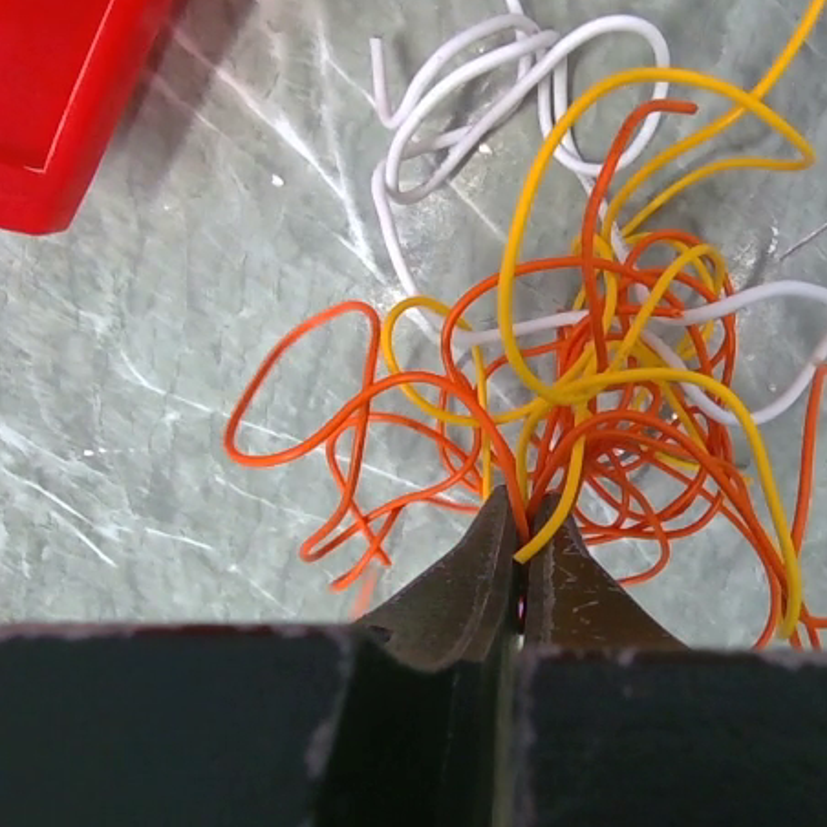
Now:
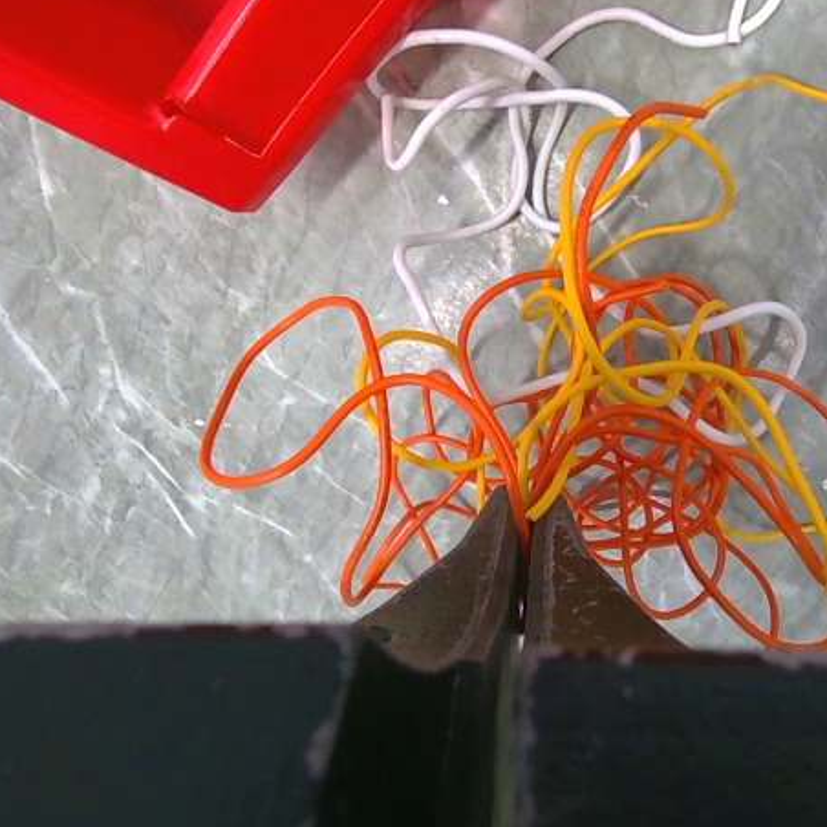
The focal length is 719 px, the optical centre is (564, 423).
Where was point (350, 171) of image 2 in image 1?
[171, 165]
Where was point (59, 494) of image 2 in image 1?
out of view
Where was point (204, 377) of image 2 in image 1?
[80, 406]
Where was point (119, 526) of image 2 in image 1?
[38, 567]
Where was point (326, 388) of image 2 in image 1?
[207, 397]
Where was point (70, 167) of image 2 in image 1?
out of view
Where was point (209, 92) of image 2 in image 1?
out of view
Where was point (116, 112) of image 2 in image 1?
out of view
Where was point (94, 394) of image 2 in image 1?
out of view
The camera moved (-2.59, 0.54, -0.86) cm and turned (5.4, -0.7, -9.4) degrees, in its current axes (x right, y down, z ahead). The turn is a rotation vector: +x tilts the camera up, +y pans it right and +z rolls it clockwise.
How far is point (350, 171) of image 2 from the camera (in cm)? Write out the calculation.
Same point in image 1: (171, 165)
Lens distortion: small
With the camera's turn undone = (171, 165) rotated by (-5.4, 0.7, 9.4) degrees = (235, 183)
Shift in x = 235 − 350 = -115 px
Pixels from centre = 235 − 564 = -329 px
Depth = (focal length × move right − pixels from centre × move ahead) ÷ shift = (719 × (-2.59) − (-329) × (-0.86)) ÷ (-115) = (-1862.21 − 282.94) ÷ (-115) = -2145.15 ÷ (-115) = 18.7 cm
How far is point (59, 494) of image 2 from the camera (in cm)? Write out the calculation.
Same point in image 1: out of view, so can't triangulate
Estimated depth ≈ 23.0 cm
